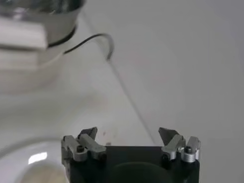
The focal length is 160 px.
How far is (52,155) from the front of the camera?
0.324 m

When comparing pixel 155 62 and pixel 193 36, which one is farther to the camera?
pixel 155 62

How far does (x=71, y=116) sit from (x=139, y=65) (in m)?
0.303

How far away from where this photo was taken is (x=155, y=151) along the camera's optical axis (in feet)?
0.512

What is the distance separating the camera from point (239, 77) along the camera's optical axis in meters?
0.334

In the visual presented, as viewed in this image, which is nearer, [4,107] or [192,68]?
[4,107]

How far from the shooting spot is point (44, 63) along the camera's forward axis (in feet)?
1.257

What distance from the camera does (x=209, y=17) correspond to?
0.377 m

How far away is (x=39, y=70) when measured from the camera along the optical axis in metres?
0.401

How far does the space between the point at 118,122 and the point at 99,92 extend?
99 millimetres

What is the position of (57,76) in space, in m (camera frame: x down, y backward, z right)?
(-0.038, -0.417, -0.165)

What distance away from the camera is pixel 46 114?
0.360 meters

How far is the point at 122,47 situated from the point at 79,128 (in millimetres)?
344

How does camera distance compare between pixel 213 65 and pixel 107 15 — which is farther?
pixel 107 15

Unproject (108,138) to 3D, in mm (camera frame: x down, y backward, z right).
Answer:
(118, -403, -35)

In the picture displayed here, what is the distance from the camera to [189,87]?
17.11 inches

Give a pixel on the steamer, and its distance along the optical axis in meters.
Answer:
(20,25), 0.265 meters

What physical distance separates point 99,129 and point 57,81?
160mm
